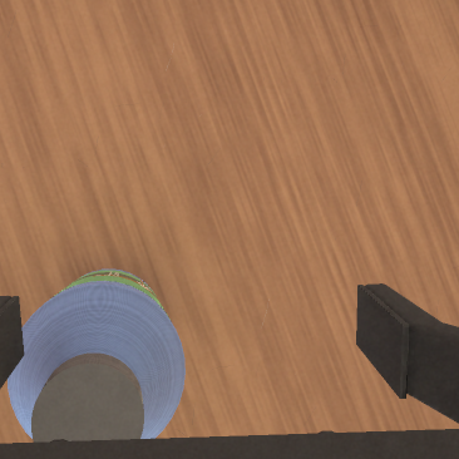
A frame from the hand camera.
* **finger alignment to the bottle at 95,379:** left: 0.026 meters, down: 0.010 meters
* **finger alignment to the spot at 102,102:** left: 0.052 meters, up: 0.073 meters
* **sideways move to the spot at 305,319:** right: 0.075 meters
